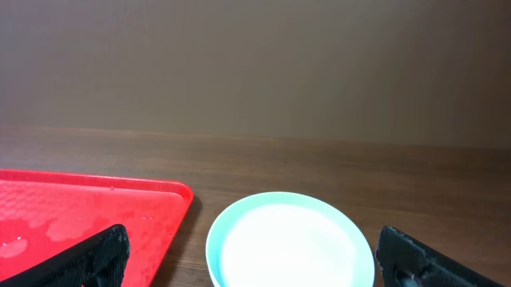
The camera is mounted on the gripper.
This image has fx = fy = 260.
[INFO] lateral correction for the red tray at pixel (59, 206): Left: 29 cm.
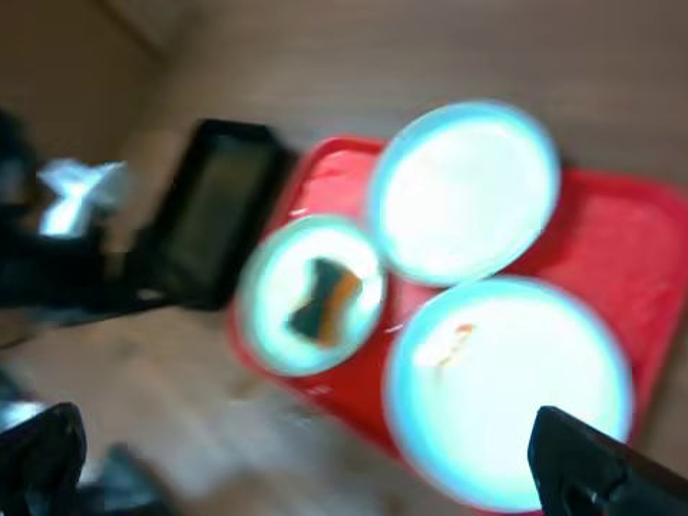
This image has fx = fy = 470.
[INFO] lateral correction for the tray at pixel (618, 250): Right: 26 cm.
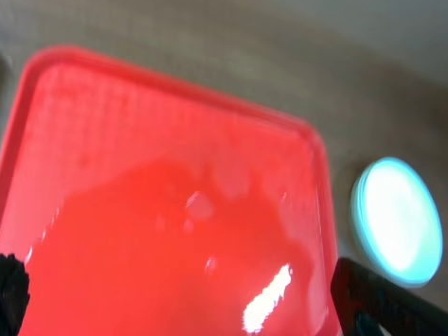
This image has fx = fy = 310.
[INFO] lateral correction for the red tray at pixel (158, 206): Left: 2 cm.
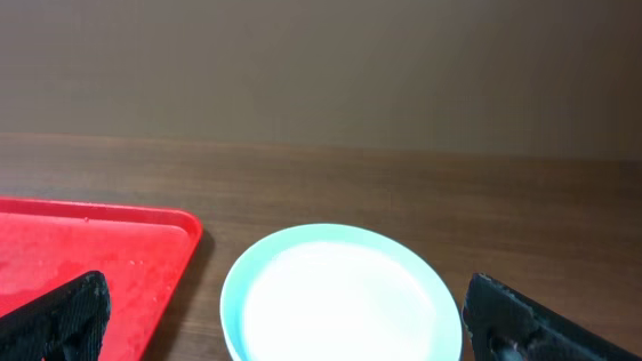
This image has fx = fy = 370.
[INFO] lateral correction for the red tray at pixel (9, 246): Left: 29 cm.
